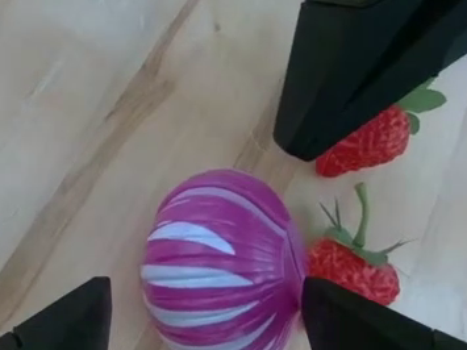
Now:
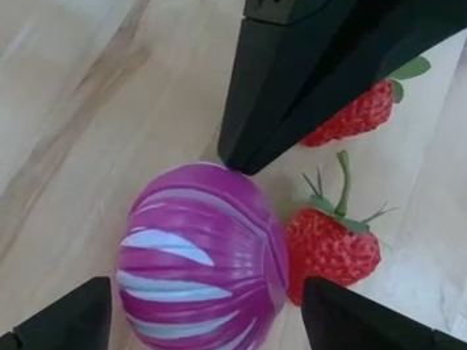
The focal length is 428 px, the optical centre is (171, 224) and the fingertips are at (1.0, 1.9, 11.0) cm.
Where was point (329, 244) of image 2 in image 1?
[349, 275]
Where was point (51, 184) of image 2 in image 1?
[79, 214]
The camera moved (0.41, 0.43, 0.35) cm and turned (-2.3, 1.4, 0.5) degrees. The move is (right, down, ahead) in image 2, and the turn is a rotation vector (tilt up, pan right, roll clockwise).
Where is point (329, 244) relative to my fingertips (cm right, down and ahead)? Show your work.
Match in image 1: (349, 275)
Lens distortion: small
With the camera's turn undone = (349, 275) rotated by (2.3, -1.4, -0.5) degrees = (337, 256)
Parallax in y = 256 − 244 = 12 px
Pixels from centre = 256 − 224 = 32 px
Depth = (focal length × move down − pixels from centre × move ahead) ÷ parallax = (428 × 0.43 − 32 × 0.35) ÷ 12 = (184.04 − 11.2) ÷ 12 = 172.84 ÷ 12 = 14.4 cm
Right of the camera = (x − centre x) × depth ÷ focal length = (329 − 171) × 14.4 ÷ 428 = 5.3 cm
Down from the camera = (y − centre y) × depth ÷ focal length = (244 − 224) × 14.4 ÷ 428 = 0.7 cm
From the fingertips = (right, down, depth) − fingertips = (5.3, 0.7, 14.4) − (1.0, 1.9, 11.0) = (4.3, -1.2, 3.4) cm
Between the fingers? no
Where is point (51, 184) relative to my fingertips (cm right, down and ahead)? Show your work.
Match in image 1: (79, 214)
Lens distortion: small
With the camera's turn undone = (79, 214) rotated by (2.3, -1.4, -0.5) degrees = (68, 198)
Parallax in x = 68 − 51 = 17 px
Pixels from centre = 68 − 171 = -103 px
Depth = (focal length × move right − pixels from centre × move ahead) ÷ parallax = (428 × 0.41 − (-103) × 0.35) ÷ 17 = (175.48 − (-36.05)) ÷ 17 = 211.53 ÷ 17 = 12.4 cm
Right of the camera = (x − centre x) × depth ÷ focal length = (51 − 171) × 12.4 ÷ 428 = -3.5 cm
Down from the camera = (y − centre y) × depth ÷ focal length = (184 − 224) × 12.4 ÷ 428 = -1.2 cm
From the fingertips = (right, down, depth) − fingertips = (-3.5, -1.2, 12.4) − (1.0, 1.9, 11.0) = (-4.5, -3.1, 1.4) cm
Between the fingers? no
